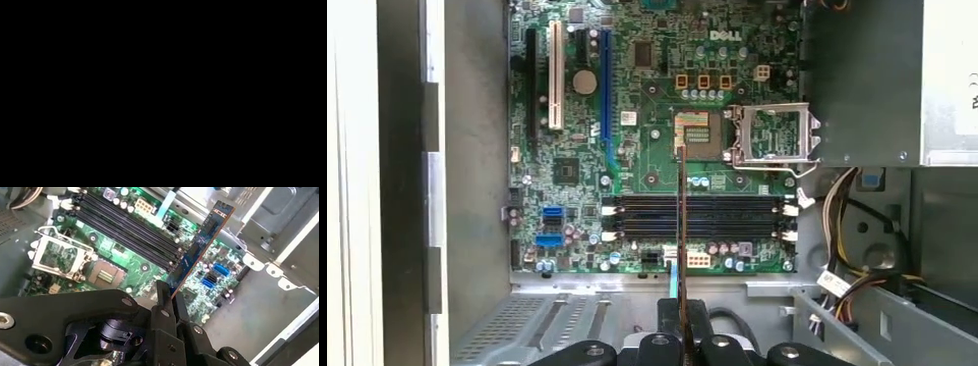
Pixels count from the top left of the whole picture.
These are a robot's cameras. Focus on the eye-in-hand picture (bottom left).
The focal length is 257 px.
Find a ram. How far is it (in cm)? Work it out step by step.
Position in the image: (198, 250)
Endpoints: (172, 287), (226, 204)
Apparent size = √((226 − 172)² + (287 − 204)²) = 99 px
Real size ≈ 5.4 cm
Depth = focal length × real size / apparent size = 257 × 5.4 / 99 = 14.0 cm
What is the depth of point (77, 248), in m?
0.314
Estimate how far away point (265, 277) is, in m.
0.306
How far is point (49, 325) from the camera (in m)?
0.076
